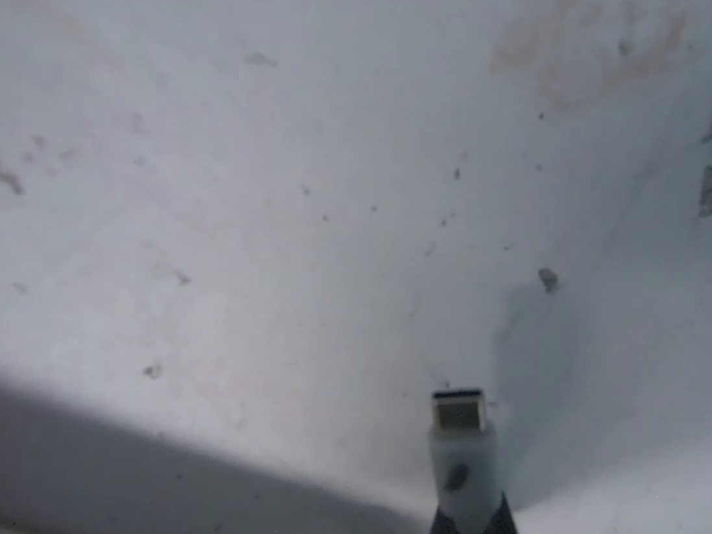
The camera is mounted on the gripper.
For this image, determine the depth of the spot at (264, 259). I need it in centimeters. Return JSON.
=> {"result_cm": 7.6}
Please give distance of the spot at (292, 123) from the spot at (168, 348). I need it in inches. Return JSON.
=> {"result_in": 1.6}
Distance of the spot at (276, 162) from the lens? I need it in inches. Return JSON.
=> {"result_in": 2.8}
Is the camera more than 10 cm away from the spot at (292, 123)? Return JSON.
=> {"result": false}
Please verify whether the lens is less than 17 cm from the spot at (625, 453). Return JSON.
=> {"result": true}
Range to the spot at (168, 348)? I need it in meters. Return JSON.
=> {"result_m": 0.084}
